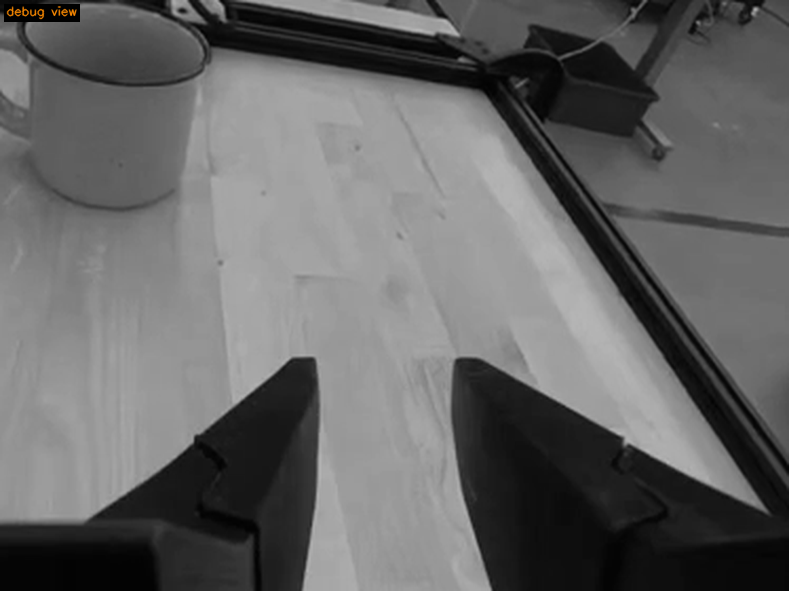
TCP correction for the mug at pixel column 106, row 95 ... 12.6 cm to the left, 1.3 cm up
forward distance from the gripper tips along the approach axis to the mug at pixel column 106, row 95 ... 28.7 cm
